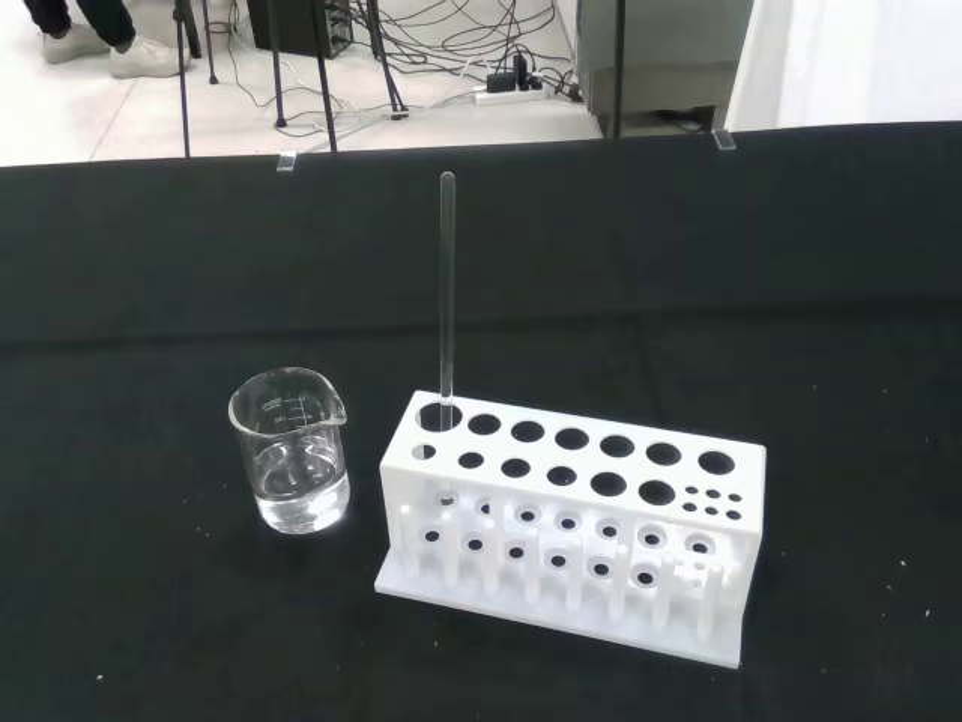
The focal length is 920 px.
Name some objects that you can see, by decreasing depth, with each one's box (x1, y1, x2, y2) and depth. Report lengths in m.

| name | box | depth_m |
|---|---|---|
| white shoe | [42, 24, 110, 65] | 3.106 |
| white shoe | [110, 36, 191, 78] | 3.006 |
| black power adapter | [486, 72, 516, 95] | 2.909 |
| white power strip | [475, 86, 549, 107] | 2.881 |
| clear glass beaker | [228, 369, 350, 534] | 0.643 |
| white test tube rack | [376, 391, 765, 668] | 0.549 |
| glass stirring rod | [439, 171, 455, 432] | 0.513 |

